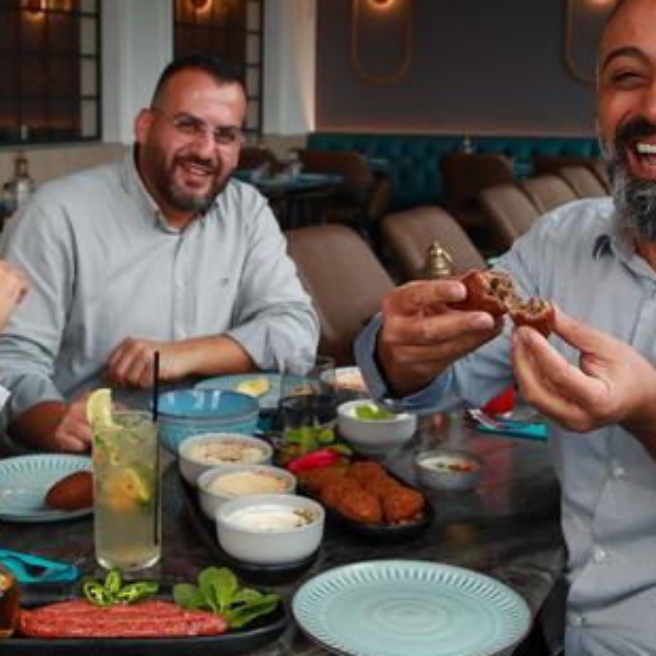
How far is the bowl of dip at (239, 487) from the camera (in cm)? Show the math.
Edges: (199, 503), (291, 474)
Physical size: about 12.3 cm
Apparent size = sqrt((291 - 199)^2 + (503 - 474)^2) = 96 px
Focal length: about 1060 px
Depth = focal length * physical size / apparent size = 1060 * 12.3 / 96 = 135.8 cm
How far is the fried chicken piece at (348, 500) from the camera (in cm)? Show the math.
Edges: (324, 483), (384, 521)
Physical size: about 8.6 cm
Apparent size = sqrt((384 - 324)^2 + (521 - 483)^2) = 71 px
Depth = focal length * physical size / apparent size = 1060 * 8.6 / 71 = 128.4 cm
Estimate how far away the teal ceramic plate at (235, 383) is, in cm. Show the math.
Edges: (195, 387), (281, 390)
Physical size: about 15.8 cm
Apparent size = sqrt((281 - 195)^2 + (390 - 387)^2) = 86 px
Depth = focal length * physical size / apparent size = 1060 * 15.8 / 86 = 194.7 cm
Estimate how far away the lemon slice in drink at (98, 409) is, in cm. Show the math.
Edges: (98, 388), (98, 428)
Physical size: about 4.6 cm
Apparent size = 428 - 388 = 40 px
Depth = focal length * physical size / apparent size = 1060 * 4.6 / 40 = 121.9 cm
